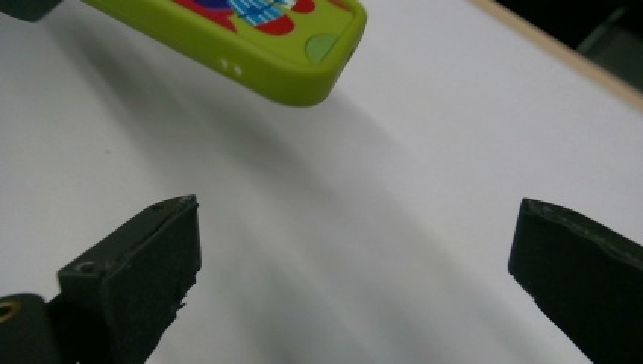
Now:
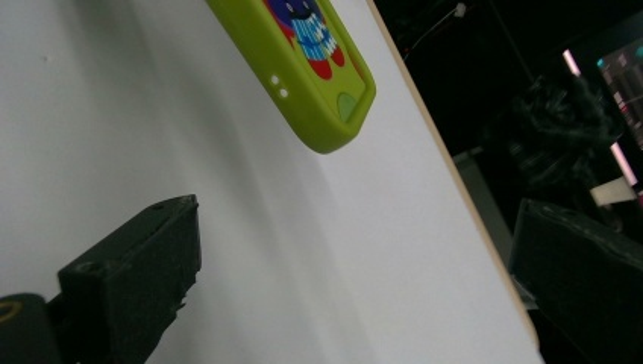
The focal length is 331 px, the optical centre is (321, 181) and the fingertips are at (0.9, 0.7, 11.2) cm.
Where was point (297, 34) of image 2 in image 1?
[237, 10]
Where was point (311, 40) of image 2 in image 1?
[258, 6]
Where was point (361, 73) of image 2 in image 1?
[343, 4]
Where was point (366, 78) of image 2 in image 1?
[350, 6]
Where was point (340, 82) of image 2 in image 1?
[309, 27]
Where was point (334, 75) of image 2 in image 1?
[298, 24]
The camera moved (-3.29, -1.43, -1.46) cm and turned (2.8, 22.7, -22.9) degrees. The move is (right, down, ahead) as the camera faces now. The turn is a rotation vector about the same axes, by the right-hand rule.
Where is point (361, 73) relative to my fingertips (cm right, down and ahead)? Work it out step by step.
In image 1: (343, 4)
Lens distortion: small
Without the rotation = (343, 4) rotated by (-2.8, -22.7, 22.9) degrees = (278, 18)
Shift in x = 278 - 361 = -83 px
Pixels from centre = 278 - 321 = -43 px
Depth = (focal length · move right - pixels from centre · move ahead) / shift = (331 · (-3.29) - (-43) · (-1.46)) / (-83) = (-1088.99 - 62.78) / (-83) = -1151.77 / (-83) = 13.9 cm
Right of the camera = (x - centre x) · depth / focal length = (361 - 321) · 13.9 / 331 = 1.7 cm
Down from the camera = (y - centre y) · depth / focal length = (73 - 181) · 13.9 / 331 = -4.5 cm
Offset = (right, down, depth) - fingertips = (1.7, -4.5, 13.9) - (0.9, 0.7, 11.2) = (0.8, -5.2, 2.7) cm
If I closed now, would that point be between the fingertips? no
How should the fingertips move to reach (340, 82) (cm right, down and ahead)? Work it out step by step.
In image 1: (309, 27)
Lens distortion: small
Without the rotation = (309, 27) rotated by (-2.8, -22.7, 22.9) degrees = (238, 19)
Shift in x = 238 - 340 = -102 px
Pixels from centre = 238 - 321 = -83 px
Depth = (focal length · move right - pixels from centre · move ahead) / shift = (331 · (-3.29) - (-83) · (-1.46)) / (-102) = (-1088.99 - 121.18) / (-102) = -1210.17 / (-102) = 11.9 cm
Right of the camera = (x - centre x) · depth / focal length = (340 - 321) · 11.9 / 331 = 0.7 cm
Down from the camera = (y - centre y) · depth / focal length = (82 - 181) · 11.9 / 331 = -3.6 cm
Offset = (right, down, depth) - fingertips = (0.7, -3.6, 11.9) - (0.9, 0.7, 11.2) = (-0.2, -4.3, 0.7) cm
If I closed now, would that point be between the fingertips? no
